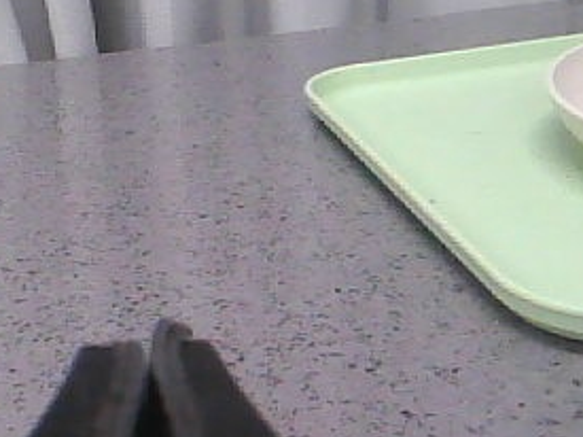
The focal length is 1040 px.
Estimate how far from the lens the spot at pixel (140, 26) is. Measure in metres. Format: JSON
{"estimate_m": 0.657}
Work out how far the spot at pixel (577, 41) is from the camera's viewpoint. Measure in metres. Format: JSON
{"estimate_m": 0.556}
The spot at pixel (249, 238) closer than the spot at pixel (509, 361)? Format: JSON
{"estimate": false}
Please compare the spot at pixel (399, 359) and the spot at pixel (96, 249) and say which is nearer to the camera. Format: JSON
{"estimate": "spot at pixel (399, 359)"}
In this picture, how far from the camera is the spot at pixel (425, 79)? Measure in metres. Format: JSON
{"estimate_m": 0.537}
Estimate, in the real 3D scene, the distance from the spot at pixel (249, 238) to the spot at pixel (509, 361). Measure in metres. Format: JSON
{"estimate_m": 0.114}
